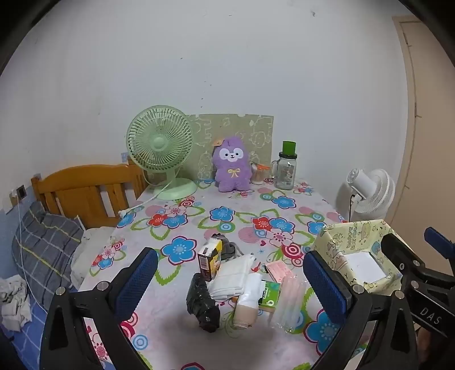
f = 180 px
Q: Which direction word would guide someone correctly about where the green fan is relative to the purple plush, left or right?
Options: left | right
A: left
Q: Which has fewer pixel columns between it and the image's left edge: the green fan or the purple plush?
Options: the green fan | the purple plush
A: the green fan
